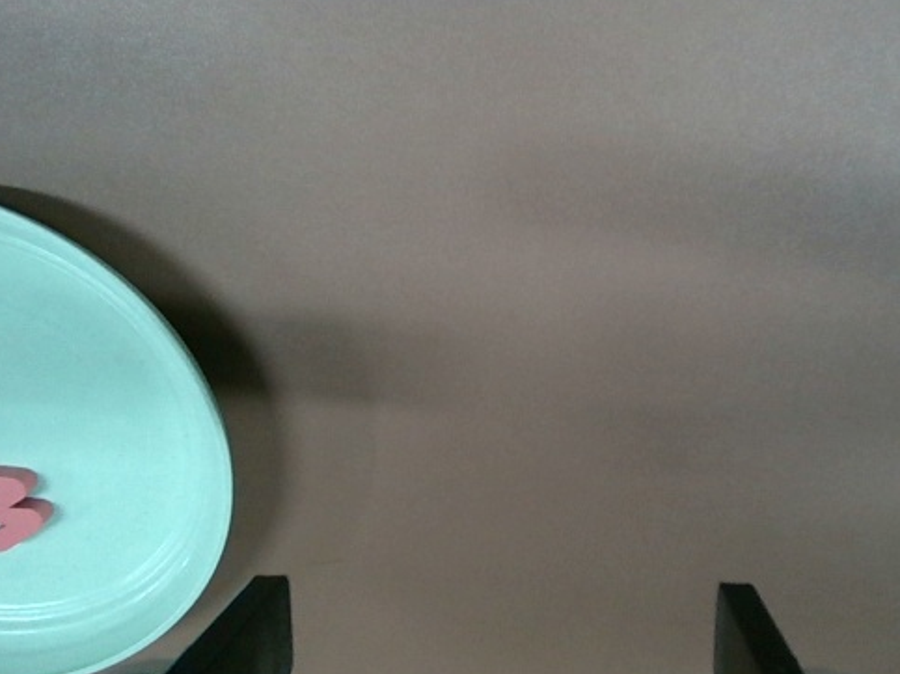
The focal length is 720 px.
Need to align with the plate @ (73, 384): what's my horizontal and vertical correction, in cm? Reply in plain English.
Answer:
Needs 16.8 cm left and 3.8 cm up to point at the plate @ (73, 384).
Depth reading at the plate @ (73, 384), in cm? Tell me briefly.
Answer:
Somewhere near 26.8 cm.
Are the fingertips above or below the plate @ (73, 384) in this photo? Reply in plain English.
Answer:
The fingertips appear below the plate @ (73, 384) in the photo.
